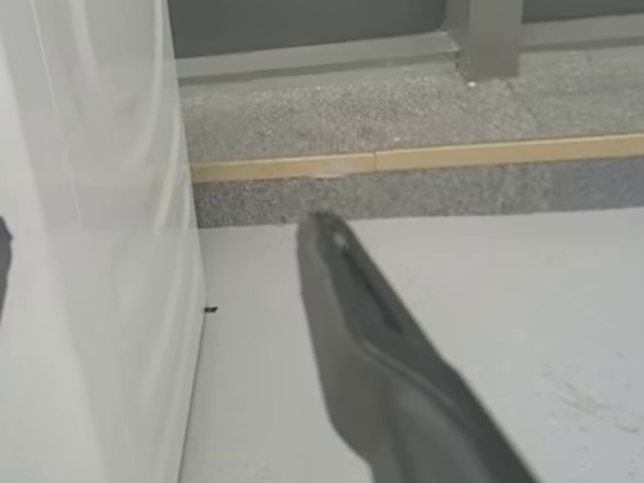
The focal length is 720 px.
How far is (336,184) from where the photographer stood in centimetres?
109.3

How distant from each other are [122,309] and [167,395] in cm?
18.1

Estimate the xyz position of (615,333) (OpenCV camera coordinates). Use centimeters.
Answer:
(31.8, 9.8, 92.3)

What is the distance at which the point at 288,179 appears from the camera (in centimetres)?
108.1

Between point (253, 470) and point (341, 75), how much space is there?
2.278 feet

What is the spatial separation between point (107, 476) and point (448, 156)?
729mm

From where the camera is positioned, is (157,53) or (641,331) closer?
(157,53)

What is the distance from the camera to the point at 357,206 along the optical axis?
1.10m

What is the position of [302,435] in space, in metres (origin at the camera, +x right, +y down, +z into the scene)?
(-0.025, 0.197, 0.795)

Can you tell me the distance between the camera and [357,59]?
1.24m

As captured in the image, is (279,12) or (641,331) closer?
(641,331)

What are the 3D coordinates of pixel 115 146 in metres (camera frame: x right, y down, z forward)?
(-0.146, -0.066, 0.498)

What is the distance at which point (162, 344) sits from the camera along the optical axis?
64.9 cm

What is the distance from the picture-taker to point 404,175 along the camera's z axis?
3.579 feet

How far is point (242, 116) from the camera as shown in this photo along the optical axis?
45.10 inches

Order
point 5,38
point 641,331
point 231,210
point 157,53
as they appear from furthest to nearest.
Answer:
1. point 231,210
2. point 641,331
3. point 157,53
4. point 5,38

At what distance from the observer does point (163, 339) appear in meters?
0.65

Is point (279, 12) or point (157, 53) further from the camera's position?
point (279, 12)

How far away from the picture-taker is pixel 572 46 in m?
1.26

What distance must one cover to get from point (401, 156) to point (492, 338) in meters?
0.29

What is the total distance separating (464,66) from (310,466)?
0.72 metres

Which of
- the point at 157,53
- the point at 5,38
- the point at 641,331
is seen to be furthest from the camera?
the point at 641,331

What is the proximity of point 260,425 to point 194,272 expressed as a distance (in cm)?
17.3
